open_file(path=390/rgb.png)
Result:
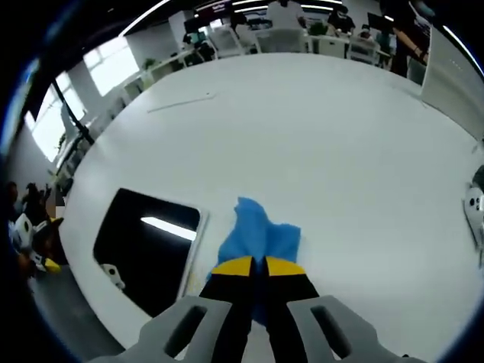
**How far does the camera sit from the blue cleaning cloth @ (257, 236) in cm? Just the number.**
11.4

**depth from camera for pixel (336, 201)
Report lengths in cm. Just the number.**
16.4

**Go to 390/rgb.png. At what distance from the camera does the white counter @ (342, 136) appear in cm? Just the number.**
22.1

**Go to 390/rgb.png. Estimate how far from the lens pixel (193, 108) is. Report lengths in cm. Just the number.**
38.4

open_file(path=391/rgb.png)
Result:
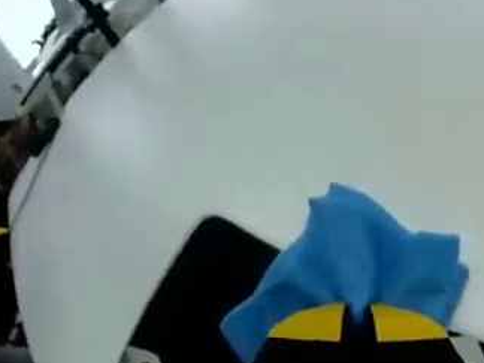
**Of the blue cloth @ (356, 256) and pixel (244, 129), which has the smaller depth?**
blue cloth @ (356, 256)

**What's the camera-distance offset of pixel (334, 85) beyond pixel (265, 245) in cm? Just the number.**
4.7

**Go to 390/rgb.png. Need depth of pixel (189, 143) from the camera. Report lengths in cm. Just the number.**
28.8

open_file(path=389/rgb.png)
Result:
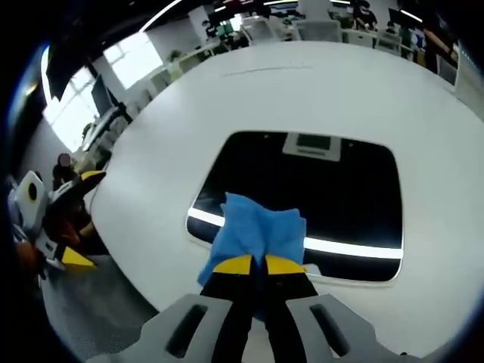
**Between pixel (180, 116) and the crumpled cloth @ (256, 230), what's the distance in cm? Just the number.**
36.2

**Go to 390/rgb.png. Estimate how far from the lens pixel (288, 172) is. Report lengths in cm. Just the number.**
20.3

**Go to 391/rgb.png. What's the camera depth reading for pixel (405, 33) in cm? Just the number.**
20.8

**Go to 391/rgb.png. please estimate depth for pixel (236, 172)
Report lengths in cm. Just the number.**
21.8

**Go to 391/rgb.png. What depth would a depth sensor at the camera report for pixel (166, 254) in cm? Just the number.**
21.4

